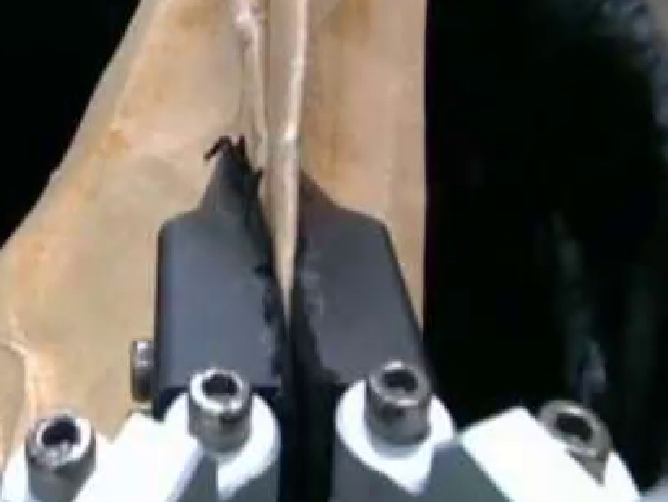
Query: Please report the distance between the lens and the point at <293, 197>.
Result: 0.114 meters
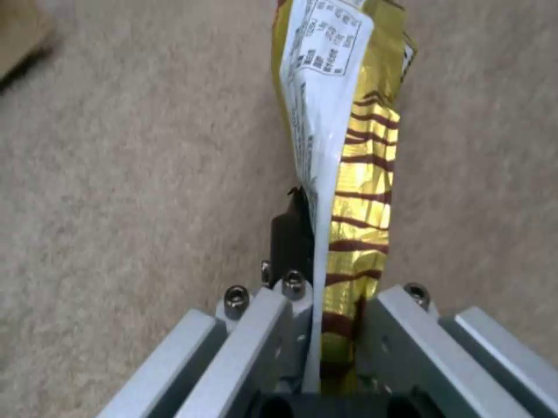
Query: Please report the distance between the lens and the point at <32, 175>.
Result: 0.182 meters
